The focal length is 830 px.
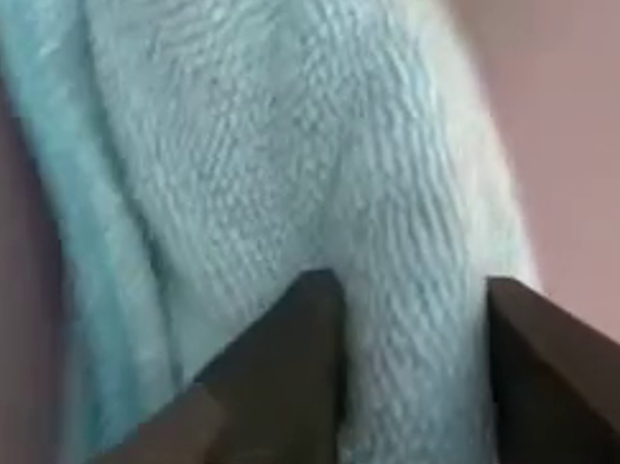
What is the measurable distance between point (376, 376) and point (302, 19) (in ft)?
0.143

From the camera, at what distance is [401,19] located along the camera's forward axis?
98mm

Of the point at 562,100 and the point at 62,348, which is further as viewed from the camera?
the point at 562,100

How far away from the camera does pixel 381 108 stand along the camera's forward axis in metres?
0.097

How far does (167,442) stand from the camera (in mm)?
66

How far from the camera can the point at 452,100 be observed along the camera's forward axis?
0.327 ft

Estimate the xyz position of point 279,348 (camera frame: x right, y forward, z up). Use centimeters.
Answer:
(-0.3, 8.4, -1.2)

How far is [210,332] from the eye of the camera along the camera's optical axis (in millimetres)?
103

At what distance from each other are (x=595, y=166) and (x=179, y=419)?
145 millimetres

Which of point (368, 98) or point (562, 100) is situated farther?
point (562, 100)

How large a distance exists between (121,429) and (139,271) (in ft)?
0.060

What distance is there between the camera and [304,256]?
102mm

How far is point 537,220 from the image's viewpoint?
169mm

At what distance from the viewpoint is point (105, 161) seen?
0.336 ft

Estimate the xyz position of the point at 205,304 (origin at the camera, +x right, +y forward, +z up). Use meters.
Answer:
(-0.013, 0.103, -0.009)

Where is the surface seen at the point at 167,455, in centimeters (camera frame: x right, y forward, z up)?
(-1.1, 6.4, -1.7)

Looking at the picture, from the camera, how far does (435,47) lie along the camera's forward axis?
100 mm

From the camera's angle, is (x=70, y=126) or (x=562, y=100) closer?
(x=70, y=126)

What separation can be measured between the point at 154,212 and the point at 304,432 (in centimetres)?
4.0

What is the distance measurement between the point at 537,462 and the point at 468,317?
1.8cm

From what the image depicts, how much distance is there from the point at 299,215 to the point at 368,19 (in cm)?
2.5
